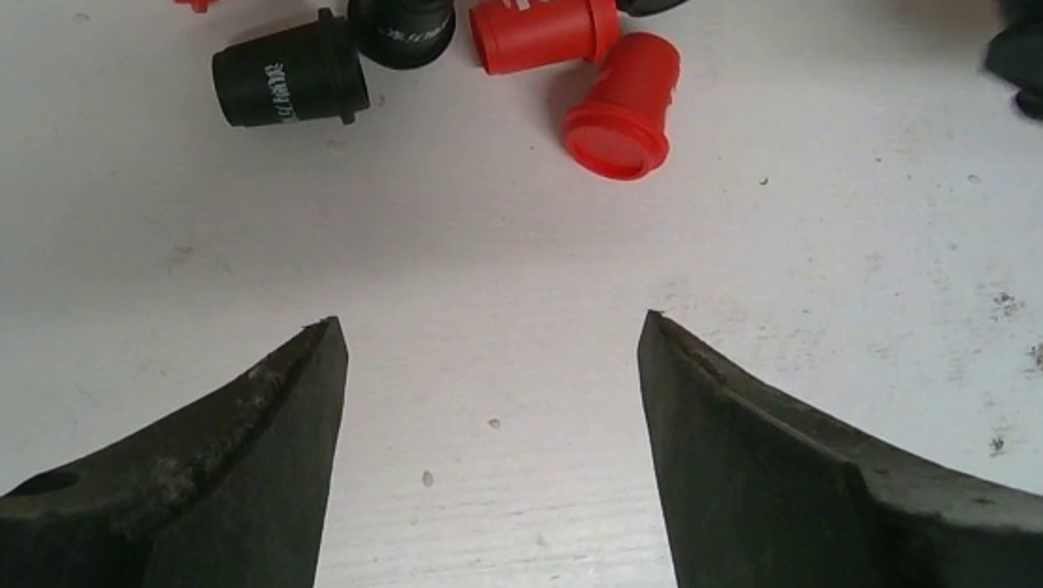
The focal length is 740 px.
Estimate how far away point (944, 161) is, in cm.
29.4
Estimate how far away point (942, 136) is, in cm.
29.5
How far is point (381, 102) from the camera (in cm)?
25.4
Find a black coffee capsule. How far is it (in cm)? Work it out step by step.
Position in the image: (294, 74)
Opposite edges: (225, 110), (357, 57)
Apparent span = sqrt((357 - 225)^2 + (110 - 57)^2) = 142 px
Real span ≈ 4.4 cm
Distance = focal length * real span / apparent span = 740 * 4.4 / 142 = 22.9 cm
